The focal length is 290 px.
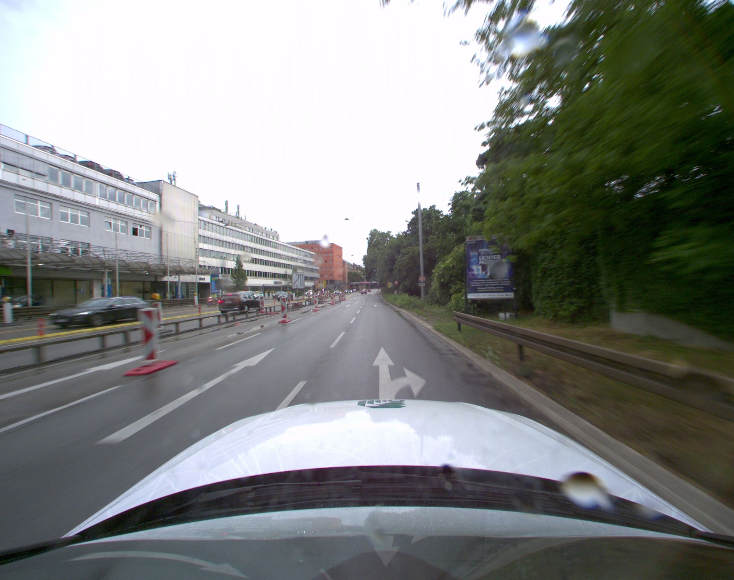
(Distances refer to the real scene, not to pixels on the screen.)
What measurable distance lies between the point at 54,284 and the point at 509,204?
53.0 meters

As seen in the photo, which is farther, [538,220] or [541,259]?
[541,259]

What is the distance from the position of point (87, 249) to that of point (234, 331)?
3053 centimetres

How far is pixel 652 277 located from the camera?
551 cm

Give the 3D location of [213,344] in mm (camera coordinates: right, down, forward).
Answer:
(-4553, 1617, 8752)

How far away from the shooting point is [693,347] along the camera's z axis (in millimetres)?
4726

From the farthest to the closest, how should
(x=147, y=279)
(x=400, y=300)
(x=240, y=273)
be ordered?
(x=240, y=273) > (x=147, y=279) > (x=400, y=300)

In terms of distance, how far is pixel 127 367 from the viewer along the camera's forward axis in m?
5.94

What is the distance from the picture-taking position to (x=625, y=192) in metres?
5.70

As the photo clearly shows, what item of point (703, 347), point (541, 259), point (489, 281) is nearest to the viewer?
point (703, 347)

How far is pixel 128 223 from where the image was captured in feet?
136

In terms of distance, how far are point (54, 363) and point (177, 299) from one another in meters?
38.4

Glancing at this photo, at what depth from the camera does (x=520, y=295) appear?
14491 mm

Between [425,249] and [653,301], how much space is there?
2502cm

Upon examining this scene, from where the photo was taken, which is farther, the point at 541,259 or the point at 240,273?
the point at 240,273

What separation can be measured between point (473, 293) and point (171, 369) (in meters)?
10.4

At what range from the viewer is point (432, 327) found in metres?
11.0

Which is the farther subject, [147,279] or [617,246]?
[147,279]

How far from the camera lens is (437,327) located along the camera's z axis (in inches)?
416

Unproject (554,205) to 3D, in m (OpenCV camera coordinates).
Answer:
(3.86, -1.71, 5.77)

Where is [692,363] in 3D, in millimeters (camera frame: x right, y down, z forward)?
(4658, 1050, 3962)

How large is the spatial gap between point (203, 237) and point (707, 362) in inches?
3068

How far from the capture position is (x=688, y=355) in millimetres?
4232
